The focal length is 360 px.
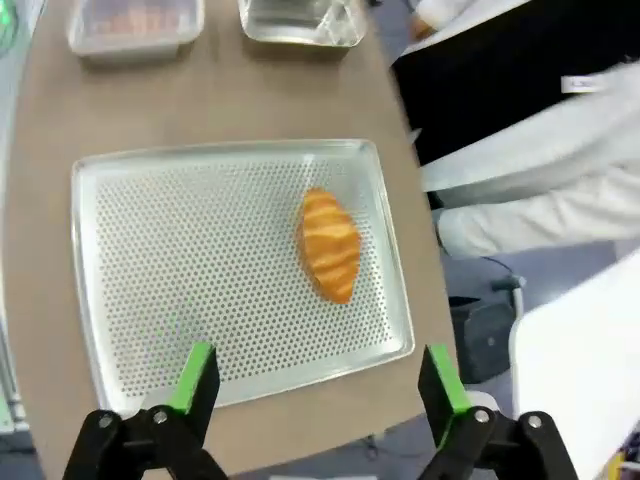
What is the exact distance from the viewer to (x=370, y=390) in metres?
0.455

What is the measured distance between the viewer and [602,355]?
693 millimetres

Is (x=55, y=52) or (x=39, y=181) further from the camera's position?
(x=55, y=52)

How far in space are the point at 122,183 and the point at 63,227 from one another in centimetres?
9.1

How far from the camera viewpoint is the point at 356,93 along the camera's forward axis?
533 millimetres

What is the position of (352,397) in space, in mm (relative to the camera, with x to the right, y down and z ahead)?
(41, 196, 445)

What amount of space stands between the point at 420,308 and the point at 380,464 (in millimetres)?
1214

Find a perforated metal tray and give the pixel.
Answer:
(151,251)

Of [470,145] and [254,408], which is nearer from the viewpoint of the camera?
[254,408]

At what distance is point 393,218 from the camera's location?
1.680 ft

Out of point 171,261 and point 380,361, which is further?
point 380,361

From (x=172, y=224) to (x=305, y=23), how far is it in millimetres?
398

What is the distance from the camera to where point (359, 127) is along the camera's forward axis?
0.521m

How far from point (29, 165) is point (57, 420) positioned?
0.313 m

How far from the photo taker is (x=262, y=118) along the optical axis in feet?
1.536

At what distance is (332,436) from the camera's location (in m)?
0.426

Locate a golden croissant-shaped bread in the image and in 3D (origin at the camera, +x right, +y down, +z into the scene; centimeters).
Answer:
[329,245], at (1.0, -0.2, 41.8)

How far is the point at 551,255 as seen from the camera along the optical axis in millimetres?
1975

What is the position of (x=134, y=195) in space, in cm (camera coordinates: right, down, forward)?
(-22.2, -6.1, 39.0)
